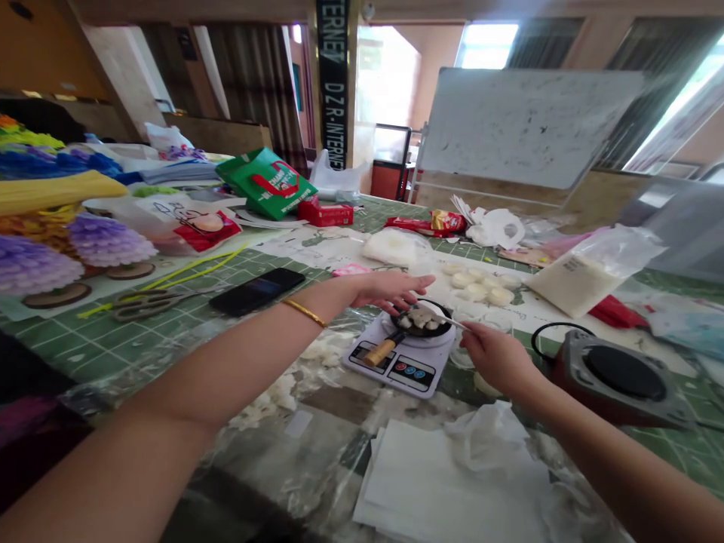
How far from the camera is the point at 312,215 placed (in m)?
0.833

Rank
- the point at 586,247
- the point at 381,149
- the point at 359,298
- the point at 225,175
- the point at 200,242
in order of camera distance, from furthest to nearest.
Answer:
the point at 381,149
the point at 225,175
the point at 200,242
the point at 586,247
the point at 359,298

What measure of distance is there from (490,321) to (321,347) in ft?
1.046

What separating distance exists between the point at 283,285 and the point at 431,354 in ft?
1.139

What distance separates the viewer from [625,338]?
42.2 centimetres

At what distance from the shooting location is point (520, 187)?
187.8 cm

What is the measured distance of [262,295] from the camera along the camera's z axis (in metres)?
0.496

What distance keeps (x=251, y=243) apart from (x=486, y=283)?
63.7 centimetres

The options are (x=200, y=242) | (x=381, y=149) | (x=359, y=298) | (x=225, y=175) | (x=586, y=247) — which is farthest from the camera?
(x=381, y=149)

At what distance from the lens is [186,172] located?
97.2 cm

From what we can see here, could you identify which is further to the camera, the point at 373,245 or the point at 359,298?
the point at 373,245

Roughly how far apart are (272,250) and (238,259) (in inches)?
3.32

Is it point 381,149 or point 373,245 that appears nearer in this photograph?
point 373,245

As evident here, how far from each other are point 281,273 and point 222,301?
13.5cm

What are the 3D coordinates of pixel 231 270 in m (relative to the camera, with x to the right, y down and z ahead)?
(-0.287, -0.002, 0.573)

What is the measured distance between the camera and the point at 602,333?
1.434 ft

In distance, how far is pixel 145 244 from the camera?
1.690 ft

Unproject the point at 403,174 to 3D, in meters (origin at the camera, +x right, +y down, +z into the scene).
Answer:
(0.532, -1.603, 2.924)

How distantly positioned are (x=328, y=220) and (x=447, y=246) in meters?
0.428

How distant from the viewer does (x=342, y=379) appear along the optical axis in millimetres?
336

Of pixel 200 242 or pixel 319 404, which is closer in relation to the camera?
pixel 319 404

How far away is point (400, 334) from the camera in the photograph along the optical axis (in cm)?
34.1

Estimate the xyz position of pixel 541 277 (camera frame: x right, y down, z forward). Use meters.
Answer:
(0.427, 0.019, 0.511)
